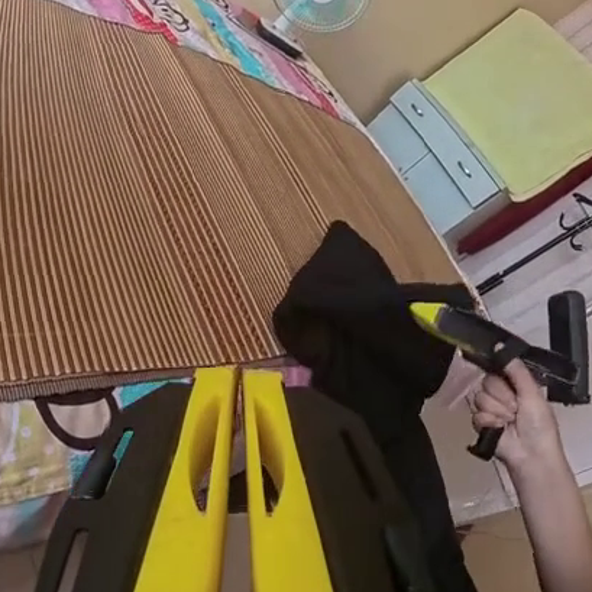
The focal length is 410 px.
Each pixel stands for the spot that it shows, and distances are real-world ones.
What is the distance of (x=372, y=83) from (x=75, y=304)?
2.424 metres

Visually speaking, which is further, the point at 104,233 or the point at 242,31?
the point at 242,31

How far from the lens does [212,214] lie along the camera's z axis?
0.520 meters

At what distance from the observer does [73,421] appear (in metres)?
0.256

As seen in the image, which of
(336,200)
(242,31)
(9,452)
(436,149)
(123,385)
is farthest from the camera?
(436,149)

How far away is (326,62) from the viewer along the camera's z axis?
204.4cm

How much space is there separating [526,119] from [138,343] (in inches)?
94.91

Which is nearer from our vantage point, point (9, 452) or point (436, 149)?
point (9, 452)

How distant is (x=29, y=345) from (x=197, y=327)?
0.169m

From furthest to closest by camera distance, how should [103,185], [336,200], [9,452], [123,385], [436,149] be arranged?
[436,149], [336,200], [103,185], [123,385], [9,452]

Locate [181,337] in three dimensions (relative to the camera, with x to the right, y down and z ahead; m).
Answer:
(-0.108, 0.038, 0.374)

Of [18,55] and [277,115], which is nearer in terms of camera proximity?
[18,55]

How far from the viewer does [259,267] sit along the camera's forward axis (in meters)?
0.529

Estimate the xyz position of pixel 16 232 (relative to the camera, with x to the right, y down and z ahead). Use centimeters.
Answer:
(-24.0, -6.7, 30.7)

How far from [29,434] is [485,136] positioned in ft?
8.114

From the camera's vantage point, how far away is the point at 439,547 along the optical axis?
1.415ft

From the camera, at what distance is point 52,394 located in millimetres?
252

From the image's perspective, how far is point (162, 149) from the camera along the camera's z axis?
21.45 inches

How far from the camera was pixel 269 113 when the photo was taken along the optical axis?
91.2 centimetres

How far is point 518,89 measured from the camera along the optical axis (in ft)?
6.616

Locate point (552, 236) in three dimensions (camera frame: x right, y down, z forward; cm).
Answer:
(148.1, -39.9, 215.3)

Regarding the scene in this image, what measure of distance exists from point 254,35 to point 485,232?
5.344 feet

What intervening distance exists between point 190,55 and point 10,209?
706mm
